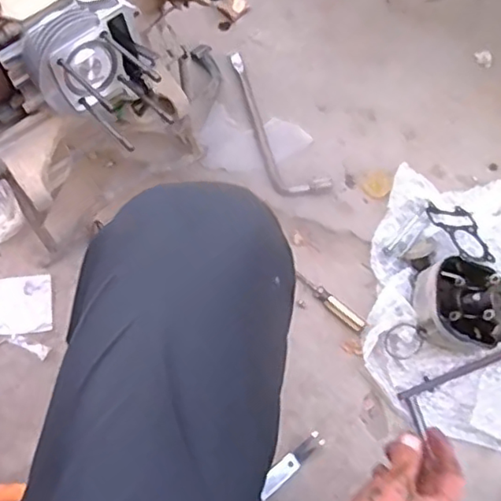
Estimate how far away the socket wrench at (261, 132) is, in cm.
92.3
